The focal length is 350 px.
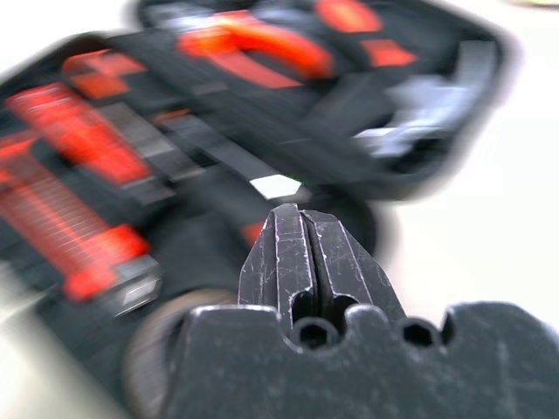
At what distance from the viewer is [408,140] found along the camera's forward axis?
18.7cm

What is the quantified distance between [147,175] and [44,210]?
0.054 meters

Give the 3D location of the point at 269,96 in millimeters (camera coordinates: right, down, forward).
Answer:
(-3, -65, 201)

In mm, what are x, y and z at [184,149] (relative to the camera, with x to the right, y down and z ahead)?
(-50, -33, 193)

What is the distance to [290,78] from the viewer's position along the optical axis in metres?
0.214

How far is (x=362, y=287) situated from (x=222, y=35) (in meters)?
0.217

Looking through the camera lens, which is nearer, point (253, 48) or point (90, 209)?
point (90, 209)

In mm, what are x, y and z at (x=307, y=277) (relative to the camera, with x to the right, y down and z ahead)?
(6, 13, 65)

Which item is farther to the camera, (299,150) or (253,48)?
(253,48)

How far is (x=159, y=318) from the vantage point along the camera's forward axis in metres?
0.151

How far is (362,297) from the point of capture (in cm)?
6.2

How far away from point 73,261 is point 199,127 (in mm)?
97

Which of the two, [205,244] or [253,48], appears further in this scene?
[253,48]

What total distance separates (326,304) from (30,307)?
0.153 meters

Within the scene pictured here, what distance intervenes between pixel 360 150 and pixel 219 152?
7.7 centimetres

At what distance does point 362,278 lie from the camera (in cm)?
6.7

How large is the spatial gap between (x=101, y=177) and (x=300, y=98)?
0.394 ft

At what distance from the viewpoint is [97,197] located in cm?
18.0

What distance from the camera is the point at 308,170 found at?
18.4 cm

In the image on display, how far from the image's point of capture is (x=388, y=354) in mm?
46

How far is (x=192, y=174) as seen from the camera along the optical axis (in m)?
0.186
